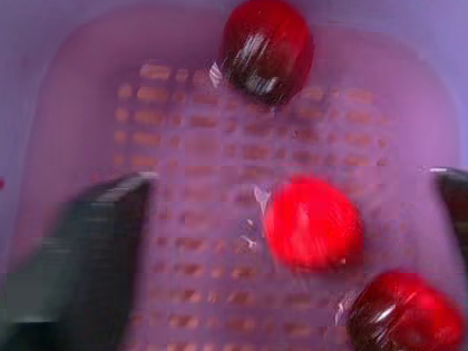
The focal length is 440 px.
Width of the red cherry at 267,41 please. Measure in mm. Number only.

28

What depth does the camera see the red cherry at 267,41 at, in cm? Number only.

12.3

